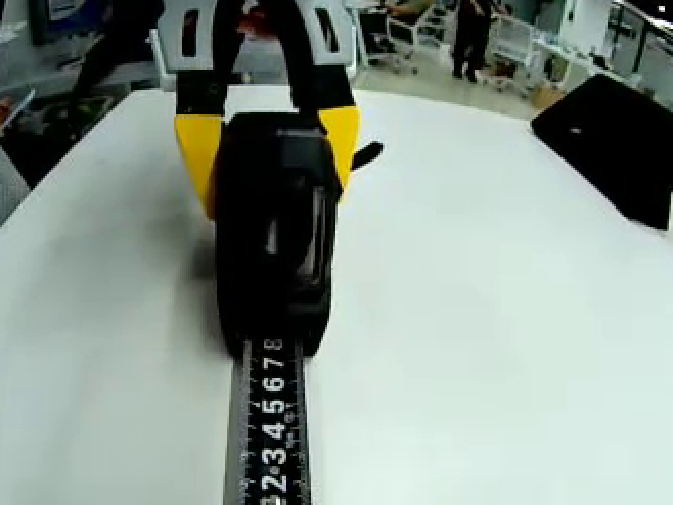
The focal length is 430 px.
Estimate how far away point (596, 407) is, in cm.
17.0
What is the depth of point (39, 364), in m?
0.177
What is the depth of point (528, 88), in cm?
332.6
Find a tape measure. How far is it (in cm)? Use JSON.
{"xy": [275, 501], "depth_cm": 12.5}
